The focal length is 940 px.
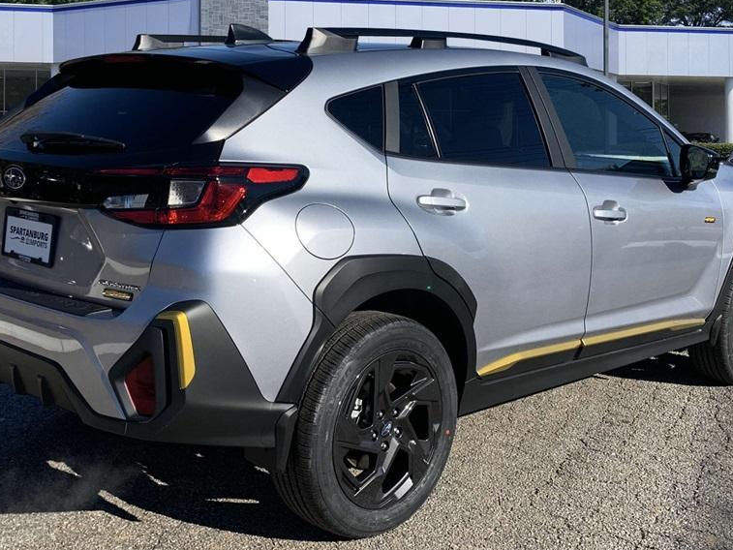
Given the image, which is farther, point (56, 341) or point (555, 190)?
point (555, 190)

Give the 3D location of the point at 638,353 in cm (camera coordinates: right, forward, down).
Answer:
(136, 472, 39)

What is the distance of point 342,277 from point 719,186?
9.29 feet

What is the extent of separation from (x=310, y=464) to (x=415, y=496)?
1.88 feet

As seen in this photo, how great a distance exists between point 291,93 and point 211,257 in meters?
0.71

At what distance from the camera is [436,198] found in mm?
3599

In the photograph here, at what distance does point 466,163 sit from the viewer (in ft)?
12.5

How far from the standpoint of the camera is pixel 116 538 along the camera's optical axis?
11.4 feet

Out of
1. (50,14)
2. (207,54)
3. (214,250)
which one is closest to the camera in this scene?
(214,250)

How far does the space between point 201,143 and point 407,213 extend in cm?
82

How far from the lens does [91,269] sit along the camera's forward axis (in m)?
3.22

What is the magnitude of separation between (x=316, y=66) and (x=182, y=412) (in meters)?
1.36

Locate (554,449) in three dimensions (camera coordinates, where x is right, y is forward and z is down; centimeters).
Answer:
(89, 447, 82)

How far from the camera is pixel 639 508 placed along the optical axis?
3.82 meters

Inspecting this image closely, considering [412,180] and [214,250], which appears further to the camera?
[412,180]

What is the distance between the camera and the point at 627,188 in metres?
4.50

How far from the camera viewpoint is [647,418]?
498 cm

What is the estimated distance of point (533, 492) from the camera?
396 cm

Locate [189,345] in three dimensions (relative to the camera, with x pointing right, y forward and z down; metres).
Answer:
(-0.56, 2.97, 0.22)

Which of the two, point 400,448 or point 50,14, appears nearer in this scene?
point 400,448

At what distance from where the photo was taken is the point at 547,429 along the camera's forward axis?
476cm

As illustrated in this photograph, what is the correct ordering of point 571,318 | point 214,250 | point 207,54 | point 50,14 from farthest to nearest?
point 50,14 → point 571,318 → point 207,54 → point 214,250

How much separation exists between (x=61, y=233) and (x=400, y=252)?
121cm
